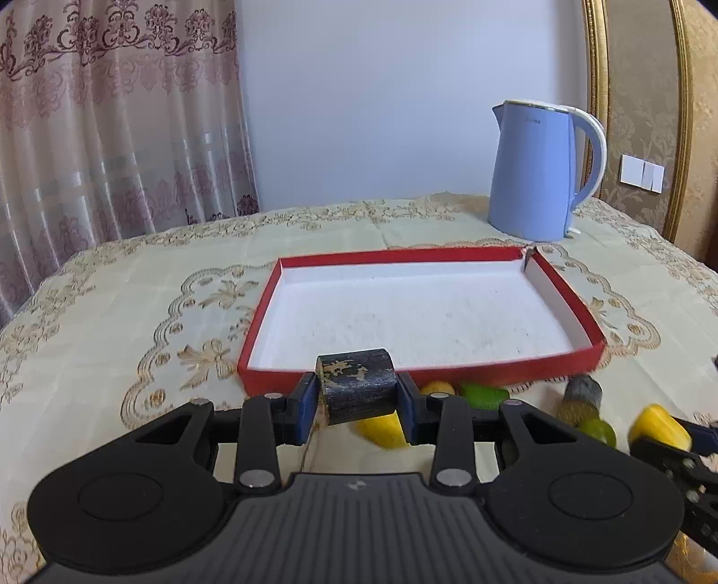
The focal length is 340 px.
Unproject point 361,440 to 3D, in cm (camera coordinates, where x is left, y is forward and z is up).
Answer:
(-0.3, 22.4, -10.0)

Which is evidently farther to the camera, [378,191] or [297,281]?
[378,191]

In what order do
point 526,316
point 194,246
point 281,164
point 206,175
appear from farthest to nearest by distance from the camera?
point 281,164 > point 206,175 > point 194,246 > point 526,316

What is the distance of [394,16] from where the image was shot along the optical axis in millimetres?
857

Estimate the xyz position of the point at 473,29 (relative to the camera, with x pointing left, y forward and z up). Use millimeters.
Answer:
(-381, 784, 878)

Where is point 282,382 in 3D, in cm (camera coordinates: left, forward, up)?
(5.7, 24.9, -6.5)

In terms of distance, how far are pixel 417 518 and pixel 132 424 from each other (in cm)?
28.0

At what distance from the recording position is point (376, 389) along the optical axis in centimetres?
13.2

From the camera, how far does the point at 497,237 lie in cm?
51.2

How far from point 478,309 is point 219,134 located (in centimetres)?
121.8

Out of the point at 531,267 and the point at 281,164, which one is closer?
the point at 531,267

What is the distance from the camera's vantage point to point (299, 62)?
102.2cm

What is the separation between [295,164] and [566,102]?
103.2cm

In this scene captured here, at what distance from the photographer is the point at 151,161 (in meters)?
0.833

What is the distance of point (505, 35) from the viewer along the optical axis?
749 mm

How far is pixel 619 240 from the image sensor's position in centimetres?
50.8

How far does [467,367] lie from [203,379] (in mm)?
225

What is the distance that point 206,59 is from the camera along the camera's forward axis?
91.8cm

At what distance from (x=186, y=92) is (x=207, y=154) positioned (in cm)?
26.1

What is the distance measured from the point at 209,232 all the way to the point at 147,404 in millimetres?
413

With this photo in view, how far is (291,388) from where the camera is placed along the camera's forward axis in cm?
25.2

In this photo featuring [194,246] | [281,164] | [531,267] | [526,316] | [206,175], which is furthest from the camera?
[281,164]

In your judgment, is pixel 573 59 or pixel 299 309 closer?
pixel 299 309
